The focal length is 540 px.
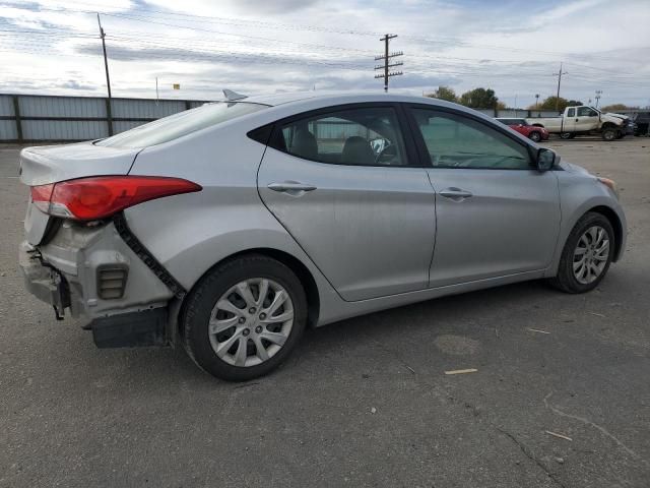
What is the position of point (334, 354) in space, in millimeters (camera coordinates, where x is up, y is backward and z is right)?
(-707, -3471, 62)

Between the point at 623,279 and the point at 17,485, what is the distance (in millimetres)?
4975

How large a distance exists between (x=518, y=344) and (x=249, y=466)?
206 centimetres

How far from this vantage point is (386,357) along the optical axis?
341cm

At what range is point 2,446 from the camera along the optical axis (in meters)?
2.46

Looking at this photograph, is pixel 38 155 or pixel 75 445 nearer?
pixel 75 445

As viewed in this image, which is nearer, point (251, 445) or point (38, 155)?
point (251, 445)

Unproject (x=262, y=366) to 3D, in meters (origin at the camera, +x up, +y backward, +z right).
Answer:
(-0.70, -3.09, -0.36)

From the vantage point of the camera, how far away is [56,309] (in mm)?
2893

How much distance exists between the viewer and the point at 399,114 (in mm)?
3586

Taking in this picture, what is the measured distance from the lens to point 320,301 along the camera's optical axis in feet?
10.7

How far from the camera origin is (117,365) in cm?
326

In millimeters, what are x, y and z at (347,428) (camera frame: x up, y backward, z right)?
(-899, -2637, 111)

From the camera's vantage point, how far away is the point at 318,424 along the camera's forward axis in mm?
2672

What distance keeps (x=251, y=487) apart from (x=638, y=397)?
2.12m

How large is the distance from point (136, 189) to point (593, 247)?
3747 millimetres

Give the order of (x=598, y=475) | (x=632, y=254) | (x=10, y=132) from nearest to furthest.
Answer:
1. (x=598, y=475)
2. (x=632, y=254)
3. (x=10, y=132)

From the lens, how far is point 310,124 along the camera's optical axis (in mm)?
3223

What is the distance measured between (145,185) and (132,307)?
24.5 inches

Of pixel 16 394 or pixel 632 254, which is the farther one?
pixel 632 254

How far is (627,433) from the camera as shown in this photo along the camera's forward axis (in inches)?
102

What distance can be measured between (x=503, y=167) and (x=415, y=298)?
1.23 meters

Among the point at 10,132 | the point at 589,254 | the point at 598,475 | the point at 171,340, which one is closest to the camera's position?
the point at 598,475
